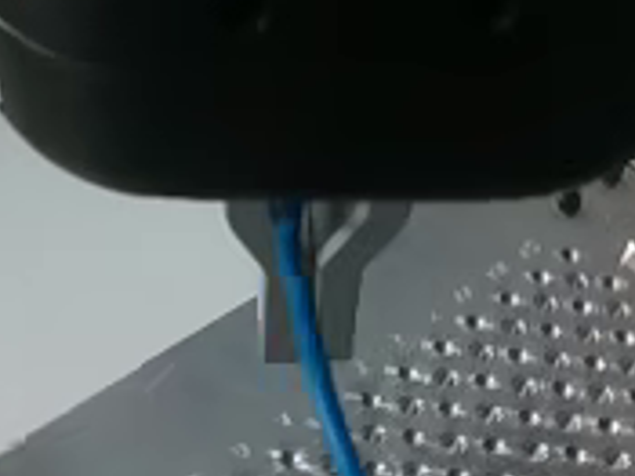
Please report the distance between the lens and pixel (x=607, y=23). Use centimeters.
8.1 cm.

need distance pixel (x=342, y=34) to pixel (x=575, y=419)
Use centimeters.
34.3 cm.

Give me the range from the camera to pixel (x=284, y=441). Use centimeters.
37.2 cm.

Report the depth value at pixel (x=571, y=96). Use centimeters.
8.5 cm.

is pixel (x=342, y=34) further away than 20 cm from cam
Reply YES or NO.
NO.

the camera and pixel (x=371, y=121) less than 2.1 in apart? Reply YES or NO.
NO.

